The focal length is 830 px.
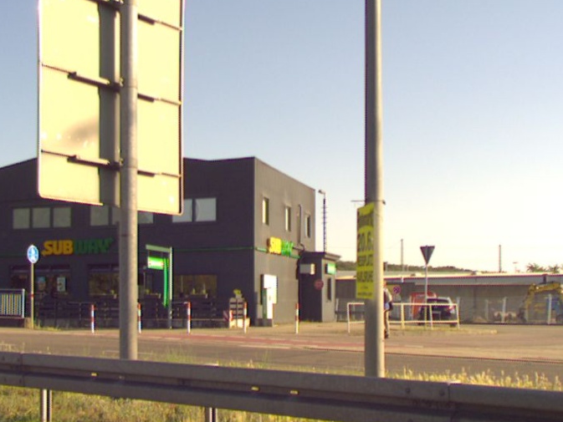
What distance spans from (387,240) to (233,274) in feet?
95.0

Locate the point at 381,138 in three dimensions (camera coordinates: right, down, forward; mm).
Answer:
(952, -678, 8362)

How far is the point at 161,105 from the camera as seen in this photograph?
36.6 feet

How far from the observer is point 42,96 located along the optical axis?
30.7ft

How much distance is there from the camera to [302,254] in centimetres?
4380

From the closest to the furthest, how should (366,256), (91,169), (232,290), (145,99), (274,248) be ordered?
(366,256) < (91,169) < (145,99) < (232,290) < (274,248)

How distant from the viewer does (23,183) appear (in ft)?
134

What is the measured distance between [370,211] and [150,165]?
12.2 feet

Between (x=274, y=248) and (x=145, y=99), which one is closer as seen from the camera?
(x=145, y=99)

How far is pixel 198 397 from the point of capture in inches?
233

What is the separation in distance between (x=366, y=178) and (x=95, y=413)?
3676 millimetres

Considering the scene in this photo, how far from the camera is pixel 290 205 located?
1684 inches

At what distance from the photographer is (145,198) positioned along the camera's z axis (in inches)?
422

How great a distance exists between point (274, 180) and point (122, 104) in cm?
2992

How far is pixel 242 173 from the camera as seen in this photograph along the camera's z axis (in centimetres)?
3732

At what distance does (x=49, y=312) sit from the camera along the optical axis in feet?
126

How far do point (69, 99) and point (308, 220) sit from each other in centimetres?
3667

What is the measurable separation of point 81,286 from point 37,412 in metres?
31.3

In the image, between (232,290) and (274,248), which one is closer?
(232,290)

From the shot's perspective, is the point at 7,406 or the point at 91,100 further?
the point at 91,100

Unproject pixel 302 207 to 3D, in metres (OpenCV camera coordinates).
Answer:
(1.03, -0.15, 44.95)

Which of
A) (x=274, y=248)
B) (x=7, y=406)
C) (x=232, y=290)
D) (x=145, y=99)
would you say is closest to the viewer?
(x=7, y=406)

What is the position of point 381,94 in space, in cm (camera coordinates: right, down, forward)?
(97, -110, 846)
